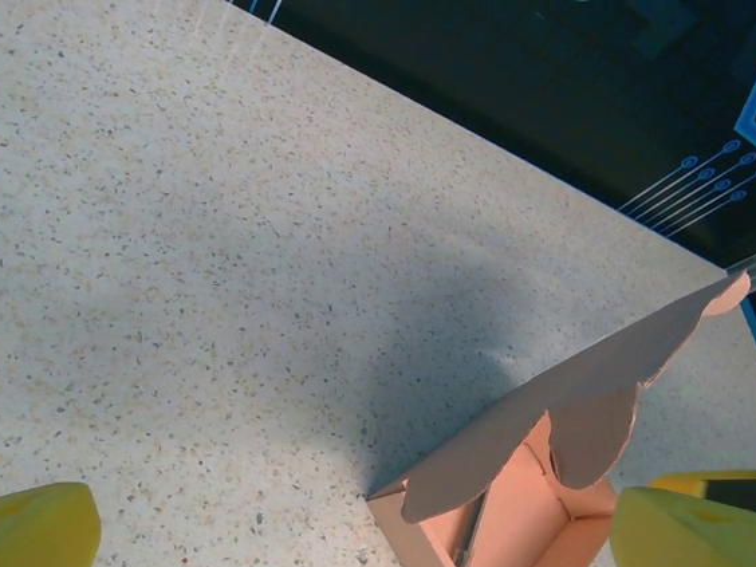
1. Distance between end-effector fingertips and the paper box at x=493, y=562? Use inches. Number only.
11.1
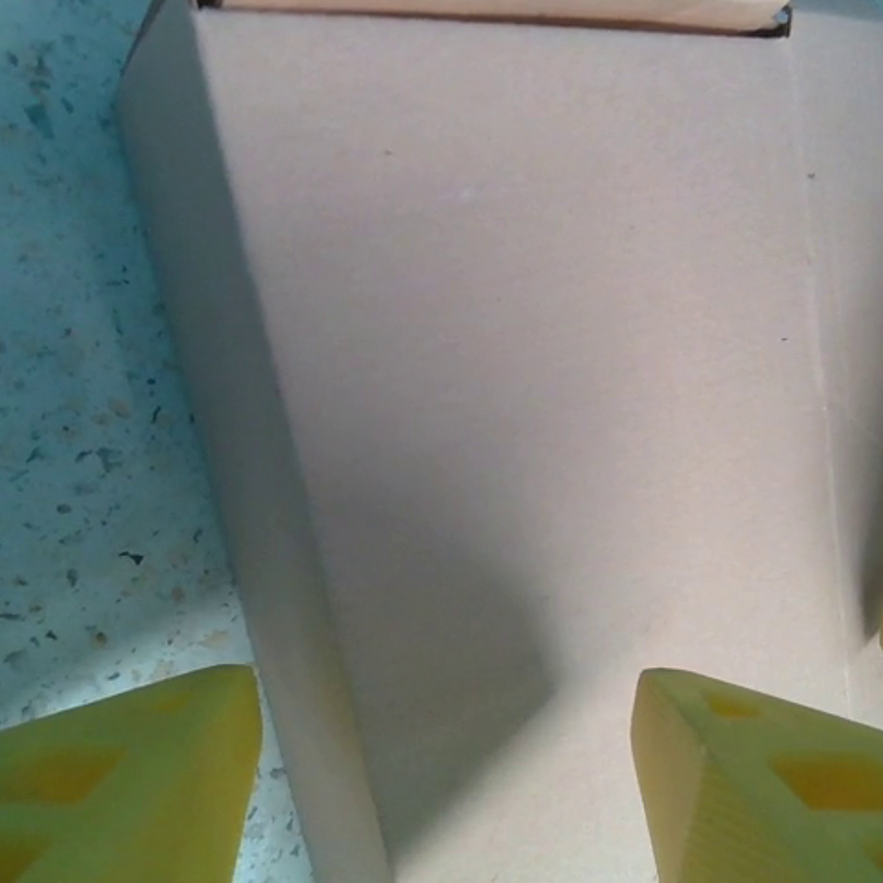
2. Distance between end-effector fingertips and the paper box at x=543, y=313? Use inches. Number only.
2.1
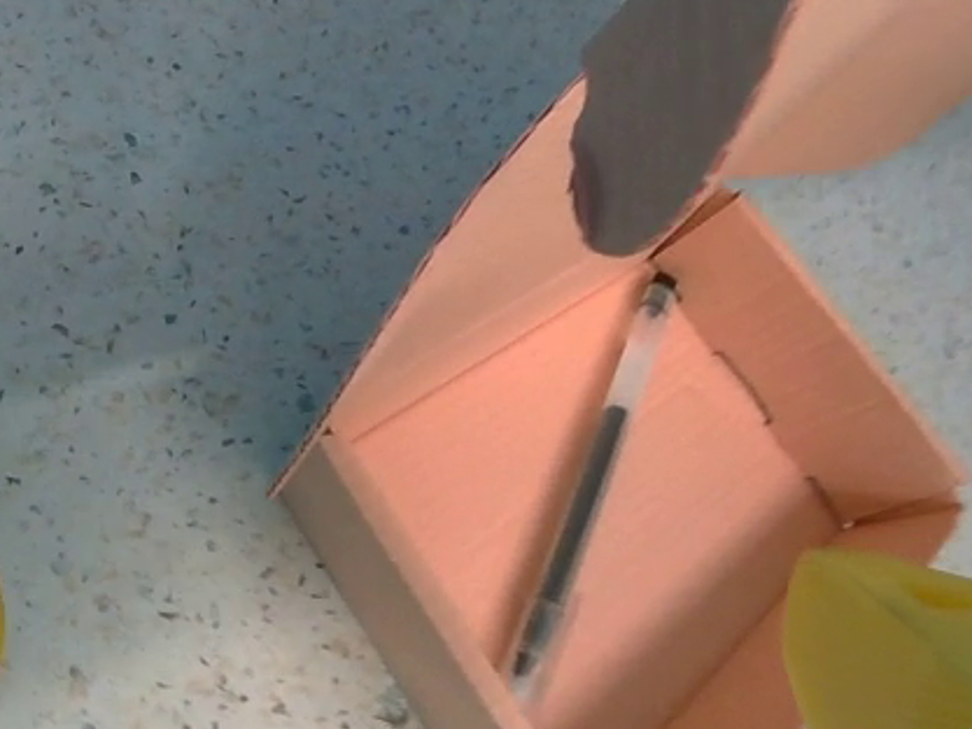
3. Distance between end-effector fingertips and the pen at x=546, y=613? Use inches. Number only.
5.7
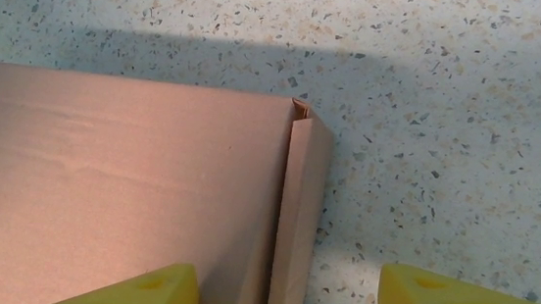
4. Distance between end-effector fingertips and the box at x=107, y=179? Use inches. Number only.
2.5
